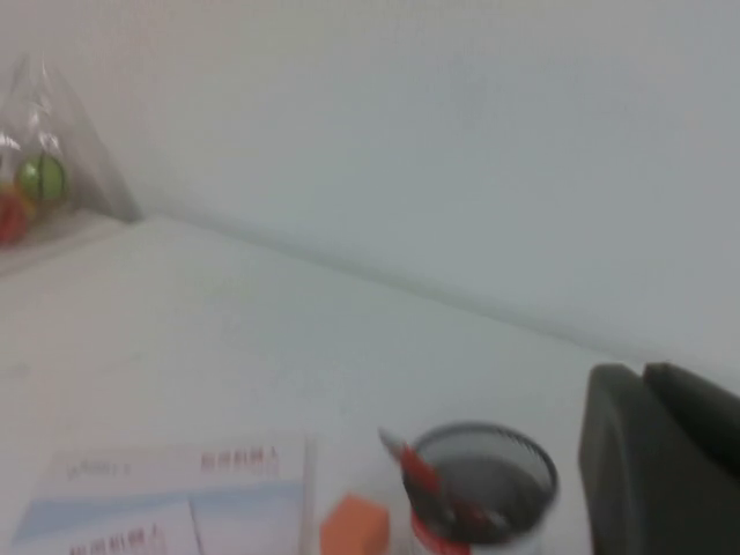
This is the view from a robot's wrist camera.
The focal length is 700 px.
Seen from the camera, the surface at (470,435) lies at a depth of 466 millimeters.
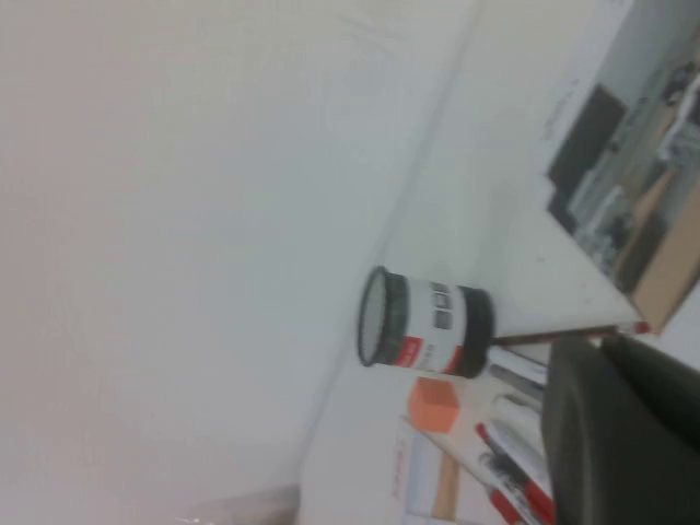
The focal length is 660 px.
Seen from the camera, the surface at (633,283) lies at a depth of 395 millimeters.
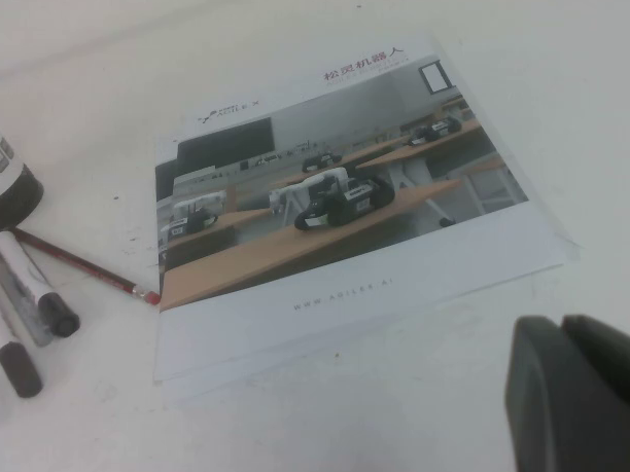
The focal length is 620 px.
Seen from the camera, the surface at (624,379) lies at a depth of 90 millimeters.
